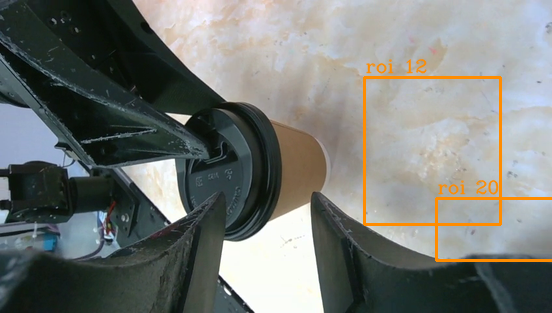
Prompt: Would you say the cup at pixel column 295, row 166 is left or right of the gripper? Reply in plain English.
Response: It's right for the cup at pixel column 295, row 166.

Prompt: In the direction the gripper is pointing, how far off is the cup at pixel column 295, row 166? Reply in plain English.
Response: 3.4 cm more.

